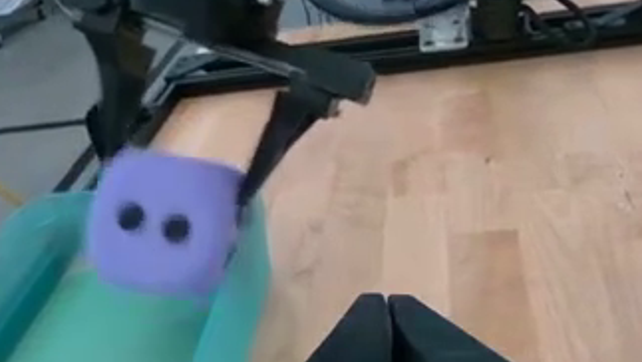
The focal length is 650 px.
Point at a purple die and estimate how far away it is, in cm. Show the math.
Position in the image: (163, 209)
Edges: (92, 211), (235, 236)
Span in pixels = √((235 - 92)² + (236 - 211)²) = 145 px
True span ≈ 8.0 cm
Depth = focal length · true span / span in pixels = 650 · 8.0 / 145 = 35.9 cm
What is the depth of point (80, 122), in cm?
277.2
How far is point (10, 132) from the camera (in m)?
2.81
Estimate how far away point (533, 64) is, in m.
0.65
